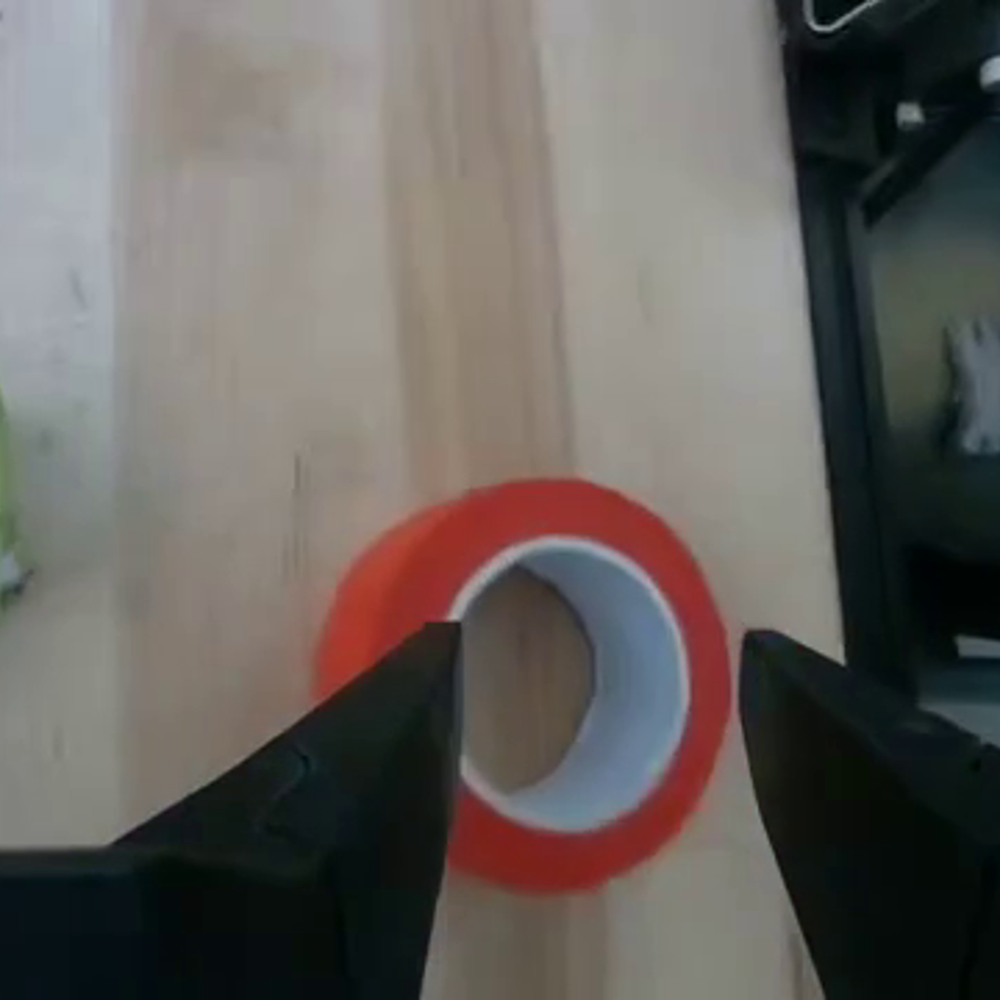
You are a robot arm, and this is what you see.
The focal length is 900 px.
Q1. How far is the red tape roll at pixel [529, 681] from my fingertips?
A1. 4.0 centimetres

